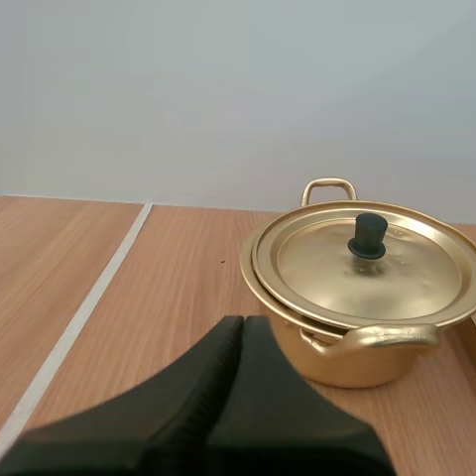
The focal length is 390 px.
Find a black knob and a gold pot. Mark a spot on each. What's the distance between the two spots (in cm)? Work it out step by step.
Black knob: pixel (368, 235), depth: about 26.7 cm
Gold pot: pixel (360, 364), depth: about 24.1 cm
Difference in the image plane: about 8.1 cm
Depth difference = 26.7 - 24.1 = 2.6 cm
Distance = sqrt(difference in the image plane^2 + depth difference^2) = sqrt(8.1^2 + 2.6^2) = 8.5 cm
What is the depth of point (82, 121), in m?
0.428
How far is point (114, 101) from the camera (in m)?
0.417
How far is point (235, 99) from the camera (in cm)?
41.9
